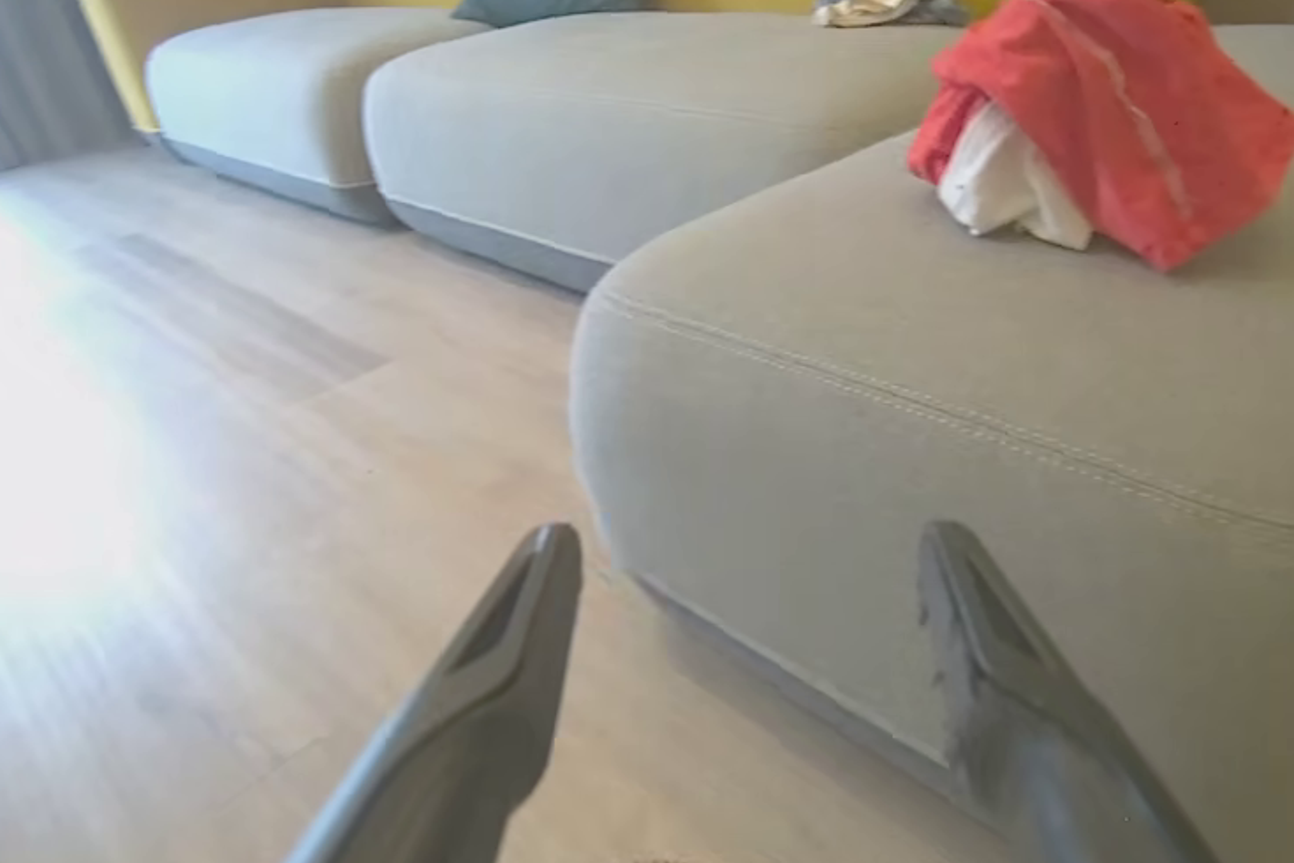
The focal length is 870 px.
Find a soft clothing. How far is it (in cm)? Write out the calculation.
Pixel: (1159, 129)
Edges: (998, 10), (1208, 243)
Size in pixels = sqrt((1208 - 998)^2 + (243 - 10)^2) = 314 px
Physical size: about 17.3 cm
Depth = focal length * physical size / size in pixels = 870 * 17.3 / 314 = 47.9 cm
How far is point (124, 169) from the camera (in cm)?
243.2
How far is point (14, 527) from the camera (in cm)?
98.8
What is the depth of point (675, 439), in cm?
56.9
